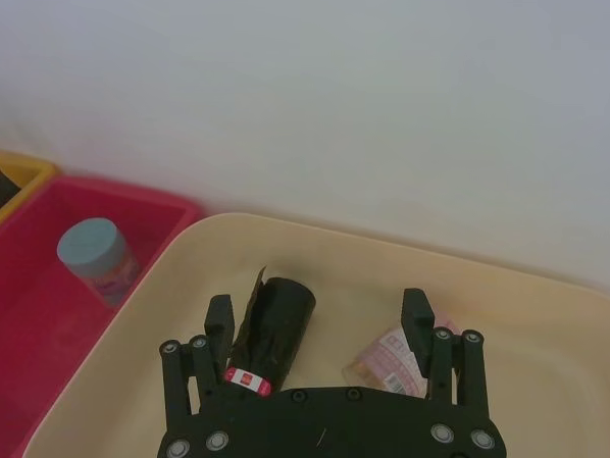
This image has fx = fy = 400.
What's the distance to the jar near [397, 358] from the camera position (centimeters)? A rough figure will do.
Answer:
Looks like 27 centimeters.
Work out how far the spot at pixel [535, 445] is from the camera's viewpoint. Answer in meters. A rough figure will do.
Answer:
The camera is 0.27 meters from the spot at pixel [535, 445].
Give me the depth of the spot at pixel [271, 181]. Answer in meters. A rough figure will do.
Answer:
Roughly 0.33 meters.
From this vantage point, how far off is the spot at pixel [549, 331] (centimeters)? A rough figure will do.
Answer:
Depth: 30 centimeters.
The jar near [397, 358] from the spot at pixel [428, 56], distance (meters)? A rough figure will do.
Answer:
roughly 0.19 meters
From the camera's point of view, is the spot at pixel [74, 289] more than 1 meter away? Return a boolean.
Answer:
false
